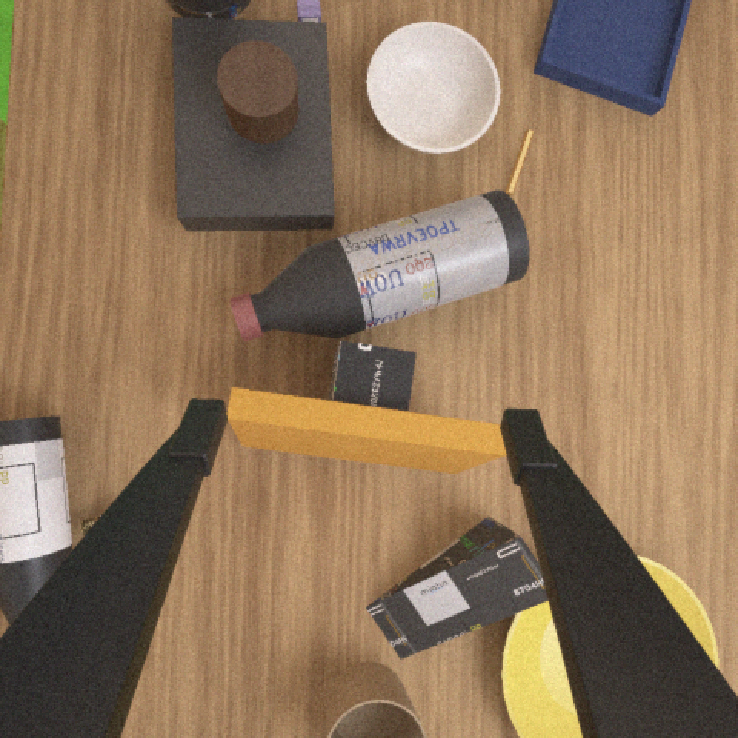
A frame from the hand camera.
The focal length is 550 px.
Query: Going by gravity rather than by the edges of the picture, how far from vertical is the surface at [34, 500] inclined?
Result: ~51°
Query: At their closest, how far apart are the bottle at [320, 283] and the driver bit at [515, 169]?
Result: ~2.8 centimetres
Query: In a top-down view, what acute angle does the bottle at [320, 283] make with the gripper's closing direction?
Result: ~21°
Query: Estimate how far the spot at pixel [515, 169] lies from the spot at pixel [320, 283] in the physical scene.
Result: ~19.0 centimetres
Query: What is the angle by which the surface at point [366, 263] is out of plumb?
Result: ~83°
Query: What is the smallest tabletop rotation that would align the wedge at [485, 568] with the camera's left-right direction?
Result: ~34°
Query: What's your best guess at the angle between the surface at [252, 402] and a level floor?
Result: ~13°
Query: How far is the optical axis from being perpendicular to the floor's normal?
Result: ~83°
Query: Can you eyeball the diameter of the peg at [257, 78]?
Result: ~4.9 centimetres
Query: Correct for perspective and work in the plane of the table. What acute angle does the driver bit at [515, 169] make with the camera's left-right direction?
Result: ~71°
